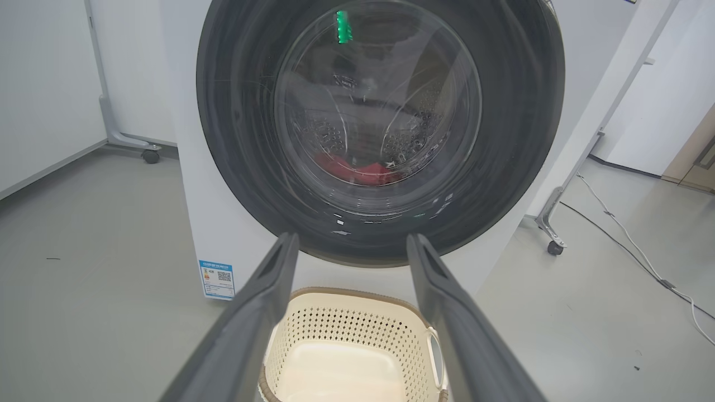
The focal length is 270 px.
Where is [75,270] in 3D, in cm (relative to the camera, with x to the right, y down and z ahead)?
(-62.2, 12.0, 57.0)

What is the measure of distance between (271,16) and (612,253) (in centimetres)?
151.9

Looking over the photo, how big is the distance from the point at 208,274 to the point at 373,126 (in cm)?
41.5

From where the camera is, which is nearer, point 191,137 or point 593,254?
point 191,137

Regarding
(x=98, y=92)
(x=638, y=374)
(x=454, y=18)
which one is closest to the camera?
(x=454, y=18)

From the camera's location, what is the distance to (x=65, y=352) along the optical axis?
43.6 centimetres

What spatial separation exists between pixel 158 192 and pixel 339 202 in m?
0.746

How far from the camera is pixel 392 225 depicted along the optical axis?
0.425 metres

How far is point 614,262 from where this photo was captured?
42.37 inches

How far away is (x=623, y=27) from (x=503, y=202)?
24.6 centimetres

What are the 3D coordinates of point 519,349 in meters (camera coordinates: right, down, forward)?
(0.384, 0.318, 0.633)

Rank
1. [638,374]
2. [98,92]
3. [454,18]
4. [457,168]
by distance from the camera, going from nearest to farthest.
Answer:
1. [454,18]
2. [457,168]
3. [638,374]
4. [98,92]

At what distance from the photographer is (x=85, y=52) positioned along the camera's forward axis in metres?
0.806

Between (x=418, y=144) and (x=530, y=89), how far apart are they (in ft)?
0.535

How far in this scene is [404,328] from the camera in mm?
513

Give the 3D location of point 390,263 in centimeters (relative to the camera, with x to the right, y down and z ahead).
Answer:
(5.5, 7.8, 44.7)

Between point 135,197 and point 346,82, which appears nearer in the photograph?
point 346,82

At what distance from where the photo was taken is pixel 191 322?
531 millimetres

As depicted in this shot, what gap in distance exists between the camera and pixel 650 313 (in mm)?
843

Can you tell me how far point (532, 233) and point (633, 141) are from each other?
2.321m

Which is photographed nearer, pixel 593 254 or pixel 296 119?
pixel 296 119

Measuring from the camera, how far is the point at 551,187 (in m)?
1.045

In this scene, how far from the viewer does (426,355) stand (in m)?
0.453
